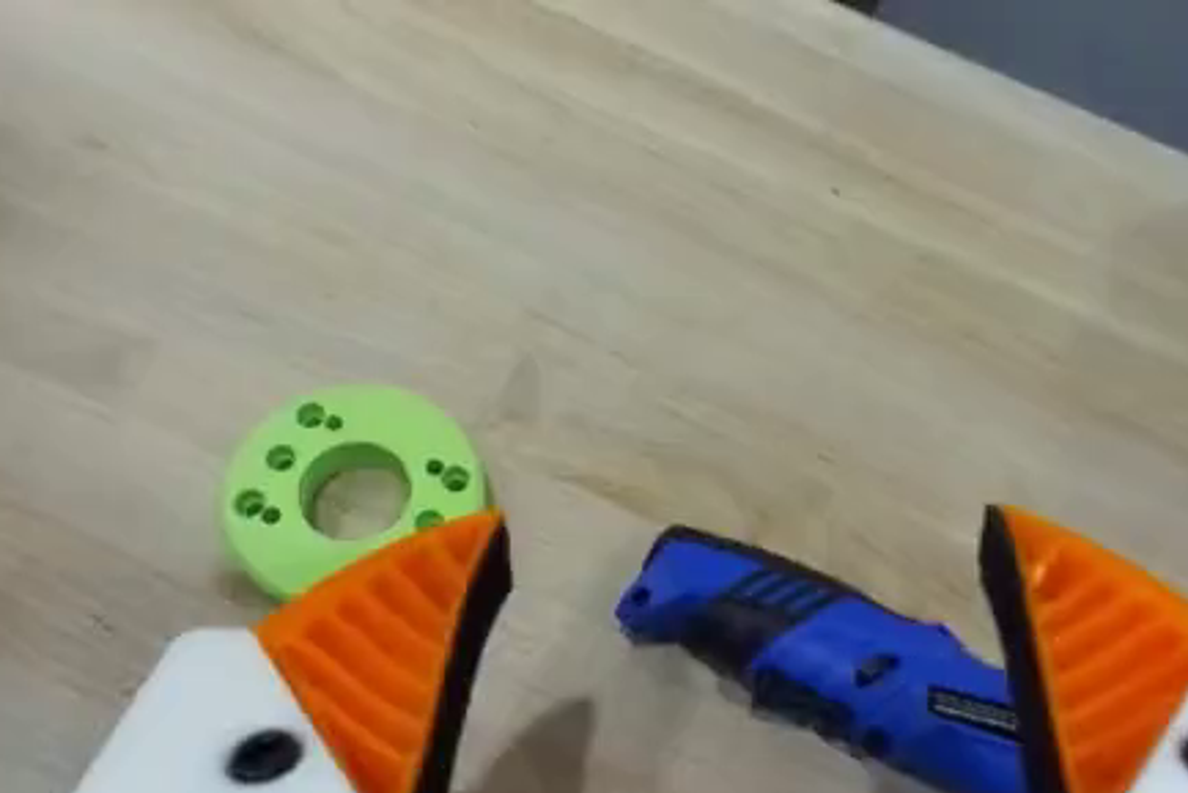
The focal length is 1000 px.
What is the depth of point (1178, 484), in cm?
44.3
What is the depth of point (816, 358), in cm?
43.8
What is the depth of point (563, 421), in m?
0.404
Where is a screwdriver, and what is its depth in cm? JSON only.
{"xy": [829, 668], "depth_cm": 34.1}
